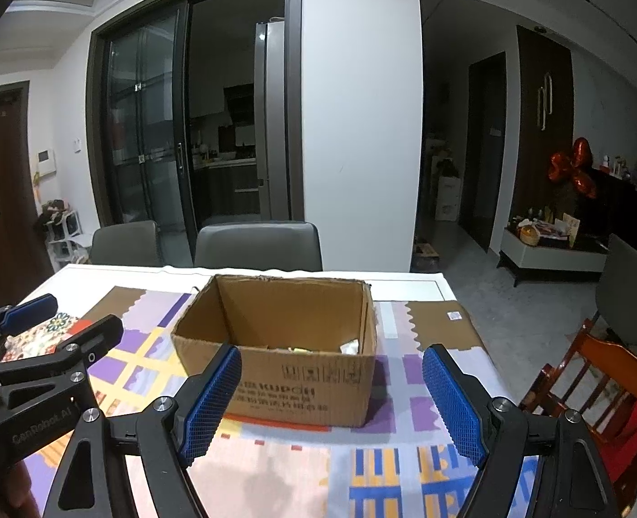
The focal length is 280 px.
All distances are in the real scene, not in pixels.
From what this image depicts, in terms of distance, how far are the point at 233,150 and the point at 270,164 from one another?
7.799 ft

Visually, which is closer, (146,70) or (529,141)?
(146,70)

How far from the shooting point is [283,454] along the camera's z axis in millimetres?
291

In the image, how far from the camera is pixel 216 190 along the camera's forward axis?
3459mm

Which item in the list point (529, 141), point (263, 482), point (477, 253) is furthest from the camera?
point (477, 253)

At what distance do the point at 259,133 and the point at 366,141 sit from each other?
670 mm

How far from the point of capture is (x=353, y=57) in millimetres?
1085

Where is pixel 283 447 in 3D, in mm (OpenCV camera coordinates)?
(-48, 243, 301)

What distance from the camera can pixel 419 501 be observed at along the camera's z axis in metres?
0.215

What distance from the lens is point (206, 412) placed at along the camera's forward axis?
80mm

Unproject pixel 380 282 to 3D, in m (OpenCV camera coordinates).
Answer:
(0.153, 0.057, 0.680)

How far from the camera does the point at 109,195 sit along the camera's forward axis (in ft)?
5.315

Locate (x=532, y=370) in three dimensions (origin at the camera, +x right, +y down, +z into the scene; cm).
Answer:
(119.9, 62.1, 113.2)

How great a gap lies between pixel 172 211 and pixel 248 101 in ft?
7.521

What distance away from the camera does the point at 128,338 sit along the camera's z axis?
48.5 cm

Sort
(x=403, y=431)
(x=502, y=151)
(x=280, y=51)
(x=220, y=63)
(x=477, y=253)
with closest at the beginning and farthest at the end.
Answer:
(x=403, y=431)
(x=280, y=51)
(x=502, y=151)
(x=477, y=253)
(x=220, y=63)

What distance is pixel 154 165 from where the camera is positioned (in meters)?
1.529

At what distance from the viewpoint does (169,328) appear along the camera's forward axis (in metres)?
0.523

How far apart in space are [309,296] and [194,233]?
1513 millimetres

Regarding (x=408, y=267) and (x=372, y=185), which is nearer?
(x=372, y=185)

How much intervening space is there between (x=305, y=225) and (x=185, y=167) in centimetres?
115.5

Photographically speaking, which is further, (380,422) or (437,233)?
(437,233)

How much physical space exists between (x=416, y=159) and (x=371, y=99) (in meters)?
0.378
